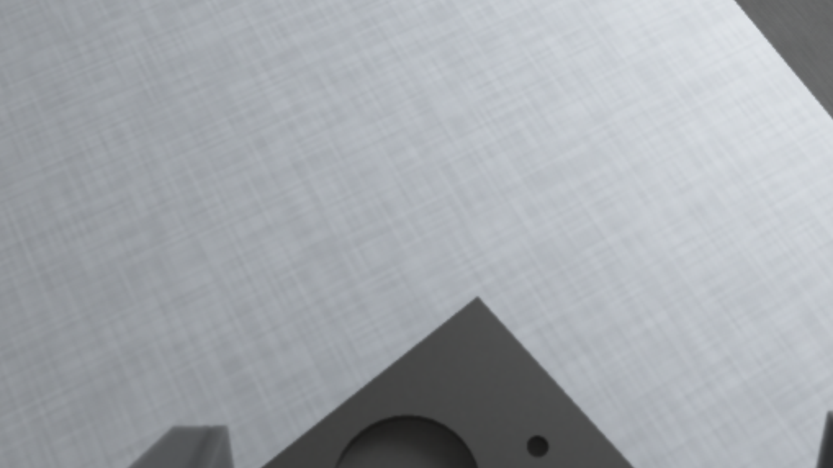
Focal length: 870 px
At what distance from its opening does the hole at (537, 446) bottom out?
5 millimeters.

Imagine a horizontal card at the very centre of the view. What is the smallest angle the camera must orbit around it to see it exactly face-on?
25 deg.

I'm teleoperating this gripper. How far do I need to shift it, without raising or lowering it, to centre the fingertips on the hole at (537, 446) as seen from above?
32 millimeters.

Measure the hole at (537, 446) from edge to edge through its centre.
7 millimeters.

